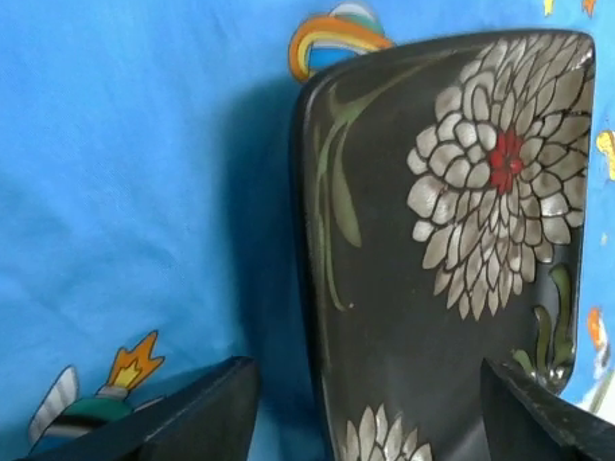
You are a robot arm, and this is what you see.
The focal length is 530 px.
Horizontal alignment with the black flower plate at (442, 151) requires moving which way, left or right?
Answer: right
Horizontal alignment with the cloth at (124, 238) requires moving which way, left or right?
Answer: left
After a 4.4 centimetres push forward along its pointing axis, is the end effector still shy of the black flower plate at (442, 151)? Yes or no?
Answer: yes
